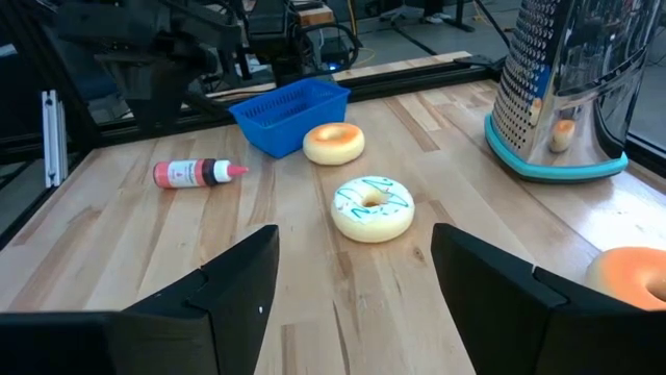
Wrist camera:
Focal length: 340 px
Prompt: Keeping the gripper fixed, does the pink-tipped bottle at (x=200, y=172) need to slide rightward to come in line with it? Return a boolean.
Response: true

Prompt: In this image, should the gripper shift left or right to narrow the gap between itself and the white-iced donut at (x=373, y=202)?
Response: right

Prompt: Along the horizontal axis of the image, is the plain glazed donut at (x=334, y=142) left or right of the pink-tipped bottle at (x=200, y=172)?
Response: right

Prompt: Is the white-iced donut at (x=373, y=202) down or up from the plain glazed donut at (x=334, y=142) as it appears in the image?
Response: down

